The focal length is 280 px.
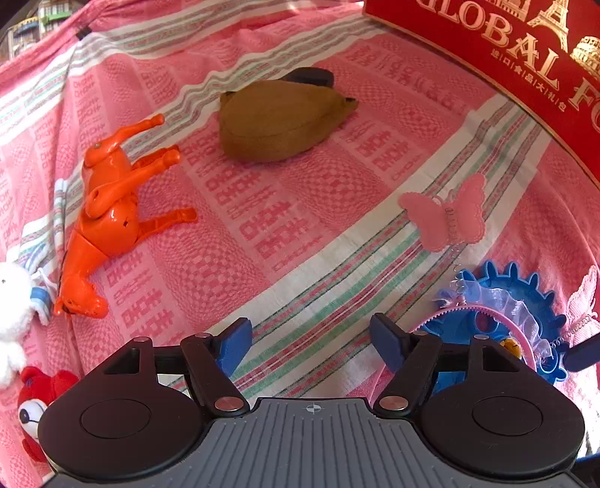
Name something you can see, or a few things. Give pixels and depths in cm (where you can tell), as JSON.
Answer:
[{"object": "white plush", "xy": [11, 311]}, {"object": "orange toy horse", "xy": [112, 210], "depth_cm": 14.9}, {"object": "brown pouch", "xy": [281, 120], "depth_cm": 19.1}, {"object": "red box", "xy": [506, 67], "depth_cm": 19.7}, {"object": "pink cloth", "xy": [300, 232], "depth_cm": 18.6}, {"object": "pink butterfly clip", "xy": [446, 214], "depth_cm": 18.5}]

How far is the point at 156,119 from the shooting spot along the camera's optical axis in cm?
17.8

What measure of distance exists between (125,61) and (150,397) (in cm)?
43.4

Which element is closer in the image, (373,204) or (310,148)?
(373,204)

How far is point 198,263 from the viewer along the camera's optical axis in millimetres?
181

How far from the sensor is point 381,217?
7.37 inches

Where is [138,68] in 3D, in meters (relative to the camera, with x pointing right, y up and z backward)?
(-0.243, 0.262, -0.271)

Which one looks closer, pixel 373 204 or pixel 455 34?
pixel 373 204

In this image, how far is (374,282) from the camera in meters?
0.172

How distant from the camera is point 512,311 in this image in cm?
13.4

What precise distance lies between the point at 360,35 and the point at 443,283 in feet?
1.096

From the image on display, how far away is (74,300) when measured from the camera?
0.133 m

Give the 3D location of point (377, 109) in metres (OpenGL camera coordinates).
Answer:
(0.060, 0.133, -0.227)

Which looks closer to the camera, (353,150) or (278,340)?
(278,340)

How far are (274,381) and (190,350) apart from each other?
0.080m

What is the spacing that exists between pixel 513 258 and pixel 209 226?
0.224 meters

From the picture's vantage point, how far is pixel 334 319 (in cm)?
16.6

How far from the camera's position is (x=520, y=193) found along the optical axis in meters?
0.185
